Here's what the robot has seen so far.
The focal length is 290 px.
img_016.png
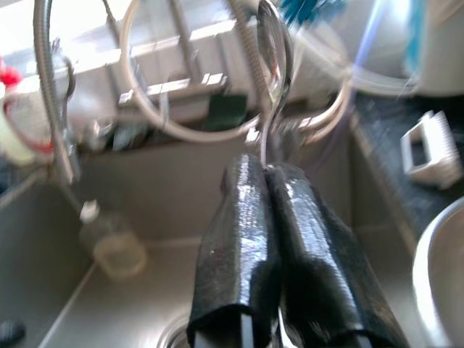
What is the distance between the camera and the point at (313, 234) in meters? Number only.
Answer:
0.061
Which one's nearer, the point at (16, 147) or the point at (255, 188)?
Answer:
point at (255, 188)
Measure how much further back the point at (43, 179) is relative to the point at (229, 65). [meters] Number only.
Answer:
0.091
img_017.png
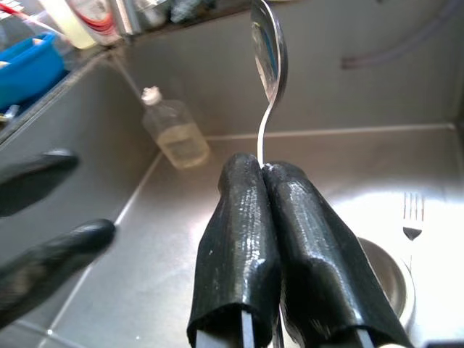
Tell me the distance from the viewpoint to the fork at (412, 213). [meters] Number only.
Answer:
0.353
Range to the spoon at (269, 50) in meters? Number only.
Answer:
0.119
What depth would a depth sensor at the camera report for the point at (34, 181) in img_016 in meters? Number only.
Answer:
0.503
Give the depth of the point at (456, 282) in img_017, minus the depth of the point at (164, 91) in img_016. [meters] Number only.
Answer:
-0.137
